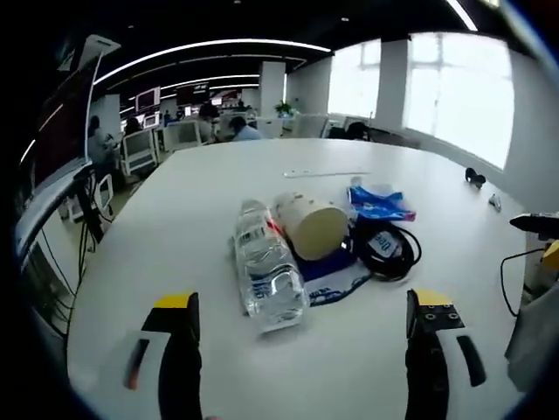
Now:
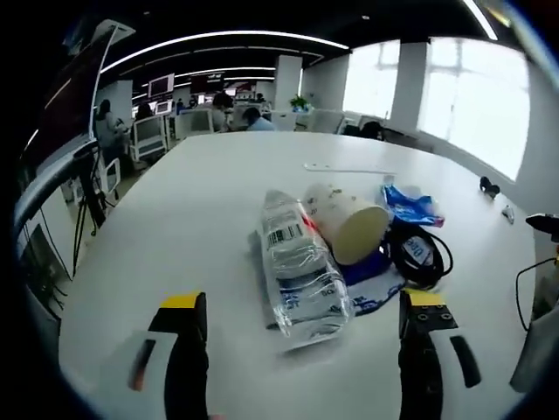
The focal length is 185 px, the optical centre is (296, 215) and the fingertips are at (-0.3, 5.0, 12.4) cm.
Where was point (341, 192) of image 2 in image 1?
[302, 197]
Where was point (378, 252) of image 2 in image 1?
[341, 248]
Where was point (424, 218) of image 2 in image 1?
[393, 213]
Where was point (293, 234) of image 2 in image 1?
[258, 235]
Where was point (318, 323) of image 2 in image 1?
[282, 309]
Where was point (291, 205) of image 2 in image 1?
[261, 211]
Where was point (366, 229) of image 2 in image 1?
[323, 228]
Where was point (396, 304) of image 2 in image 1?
[361, 294]
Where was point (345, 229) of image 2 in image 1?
[301, 229]
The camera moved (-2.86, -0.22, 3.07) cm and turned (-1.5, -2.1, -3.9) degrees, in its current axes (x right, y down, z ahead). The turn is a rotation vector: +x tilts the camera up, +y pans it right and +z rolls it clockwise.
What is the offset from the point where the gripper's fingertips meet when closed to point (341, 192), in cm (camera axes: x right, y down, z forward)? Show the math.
In image 1: (302, 197)
Lens distortion: small
Corrected for the turn = (302, 197) rotated by (1.5, 2.1, 3.9) degrees = (310, 193)
Shift in x = 310 − 341 = -31 px
Pixels from centre = 310 − 296 = 14 px
Depth = (focal length × move right − pixels from centre × move ahead) / shift = (185 × (-2.86) − 14 × 3.07) / (-31) = (-529.1 − 42.98) / (-31) = -572.08 / (-31) = 18.5 cm
Right of the camera = (x − centre x) × depth / focal length = (341 − 296) × 18.5 / 185 = 4.5 cm
Down from the camera = (y − centre y) × depth / focal length = (192 − 215) × 18.5 / 185 = -2.3 cm
From the fingertips = (right, down, depth) − fingertips = (4.5, -2.3, 18.5) − (-0.3, 5.0, 12.4) = (4.8, -7.3, 6.1) cm
Would the fingertips close on that exact spot? no
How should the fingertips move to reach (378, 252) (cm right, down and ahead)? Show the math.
In image 1: (341, 248)
Lens distortion: too large to triangulate
Estimated depth ≈ 18.9 cm
Right of the camera ≈ 9.1 cm
Down from the camera ≈ 4.1 cm
From the fingertips = (right, down, depth) − fingertips = (9.1, 4.1, 18.9) − (-0.3, 5.0, 12.4) = (9.4, -0.9, 6.5) cm
Would the fingertips close on that exact spot? no
